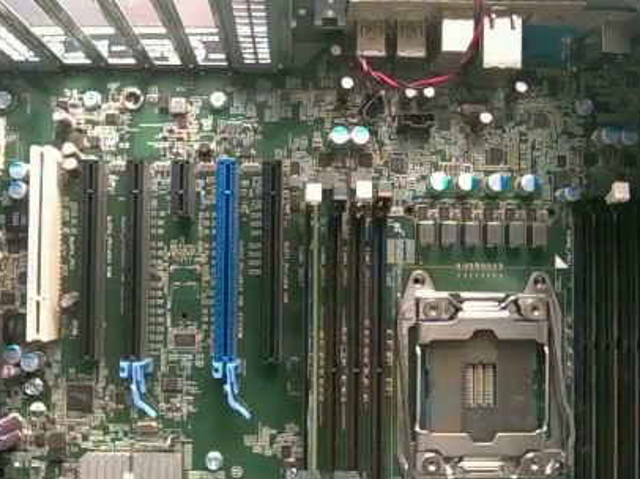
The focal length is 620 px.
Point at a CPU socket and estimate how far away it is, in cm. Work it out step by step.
Location: (480, 393)
Edge pixels: (482, 292), (482, 478)
Size in pixels = 478 − 292 = 186 px
True size ≈ 8.4 cm
Depth = focal length × true size / size in pixels = 620 × 8.4 / 186 = 28.0 cm
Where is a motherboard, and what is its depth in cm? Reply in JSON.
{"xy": [262, 282], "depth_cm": 28.1}
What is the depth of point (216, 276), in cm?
27.7
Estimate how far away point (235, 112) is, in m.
0.29
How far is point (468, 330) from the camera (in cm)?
27.6
